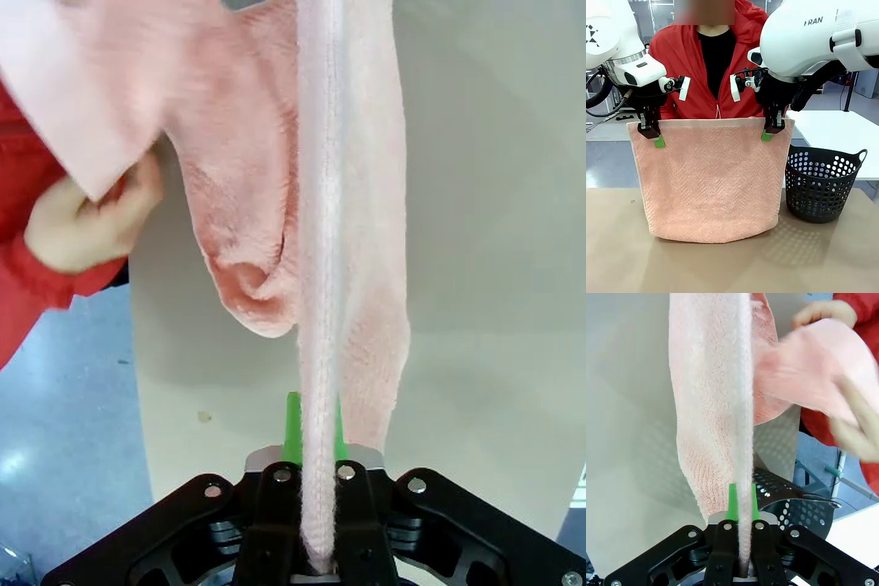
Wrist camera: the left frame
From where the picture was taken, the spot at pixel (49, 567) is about 2.272 m away.
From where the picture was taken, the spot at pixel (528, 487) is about 0.468 m away.
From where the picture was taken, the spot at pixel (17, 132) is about 0.342 m away.
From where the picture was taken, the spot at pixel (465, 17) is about 0.383 m away.
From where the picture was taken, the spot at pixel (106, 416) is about 1.771 m away.
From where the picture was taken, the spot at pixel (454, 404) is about 0.472 m away.
